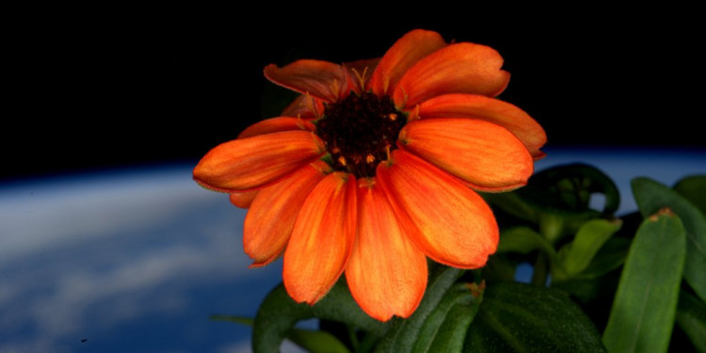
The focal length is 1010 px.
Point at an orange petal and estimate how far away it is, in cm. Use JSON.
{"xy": [383, 259], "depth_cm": 18.0}
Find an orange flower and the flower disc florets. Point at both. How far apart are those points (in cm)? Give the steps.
Orange flower: pixel (377, 168), depth ≈ 18.6 cm
Flower disc florets: pixel (361, 132), depth ≈ 18.8 cm
Gap across the image ≈ 0.7 cm
Depth gap = 18.8 − 18.6 = 0.2 cm
Total distance = √(gap across the image² + depth gap²) = √(0.7² + 0.2²) = 0.7 cm
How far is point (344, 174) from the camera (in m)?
0.19
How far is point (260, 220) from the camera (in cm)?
19.0
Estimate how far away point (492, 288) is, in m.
0.22
